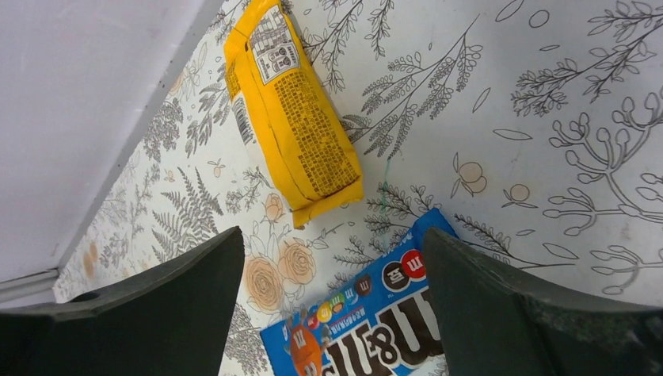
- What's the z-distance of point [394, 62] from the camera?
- 16.1 cm
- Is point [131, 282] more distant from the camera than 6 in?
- no
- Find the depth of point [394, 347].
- 14.8 cm
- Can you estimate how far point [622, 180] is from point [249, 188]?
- 19.9 cm
